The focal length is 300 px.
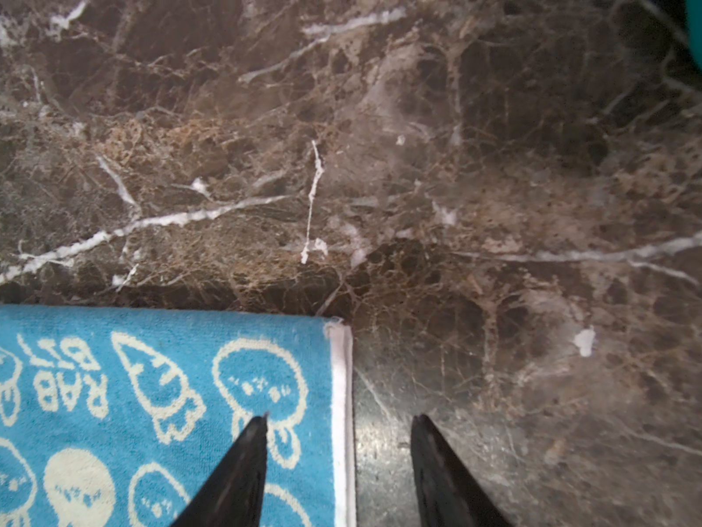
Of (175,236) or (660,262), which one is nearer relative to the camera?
(660,262)

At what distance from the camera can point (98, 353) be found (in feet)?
0.497

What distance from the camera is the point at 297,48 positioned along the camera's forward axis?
0.457 ft

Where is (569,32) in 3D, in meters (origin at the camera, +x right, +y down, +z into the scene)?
(0.088, -0.088, 0.124)

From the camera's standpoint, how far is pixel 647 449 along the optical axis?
130 mm

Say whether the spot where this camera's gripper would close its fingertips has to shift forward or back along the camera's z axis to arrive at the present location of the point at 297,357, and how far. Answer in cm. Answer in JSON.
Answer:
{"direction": "forward", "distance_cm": 3.8}

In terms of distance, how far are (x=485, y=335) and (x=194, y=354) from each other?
0.139 m

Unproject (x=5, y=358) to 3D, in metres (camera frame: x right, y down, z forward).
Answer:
(-0.205, 0.053, 0.165)

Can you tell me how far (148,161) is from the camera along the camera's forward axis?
0.505 ft

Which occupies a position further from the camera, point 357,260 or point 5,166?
point 5,166

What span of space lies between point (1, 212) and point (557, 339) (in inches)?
12.22

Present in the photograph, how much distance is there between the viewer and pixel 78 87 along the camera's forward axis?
15.7 centimetres

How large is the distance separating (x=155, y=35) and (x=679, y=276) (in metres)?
0.262

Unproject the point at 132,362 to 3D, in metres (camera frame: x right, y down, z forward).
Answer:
(-0.116, 0.049, 0.151)

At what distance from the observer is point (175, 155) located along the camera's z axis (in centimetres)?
15.1

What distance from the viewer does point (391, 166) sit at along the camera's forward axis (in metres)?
0.137

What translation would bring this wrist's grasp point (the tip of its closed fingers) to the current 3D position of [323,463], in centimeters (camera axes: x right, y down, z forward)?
(-0.8, 4.0, 4.7)

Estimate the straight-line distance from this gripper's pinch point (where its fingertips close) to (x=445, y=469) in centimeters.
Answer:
3.6

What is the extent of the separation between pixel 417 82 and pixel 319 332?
11.3 cm

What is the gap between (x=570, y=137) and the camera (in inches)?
4.98

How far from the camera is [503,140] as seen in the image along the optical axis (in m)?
0.130

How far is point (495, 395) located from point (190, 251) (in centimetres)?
16.4

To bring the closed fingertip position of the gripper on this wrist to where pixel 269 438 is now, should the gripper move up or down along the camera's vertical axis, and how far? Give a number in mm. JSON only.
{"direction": "down", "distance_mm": 33}

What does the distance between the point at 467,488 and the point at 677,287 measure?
127mm
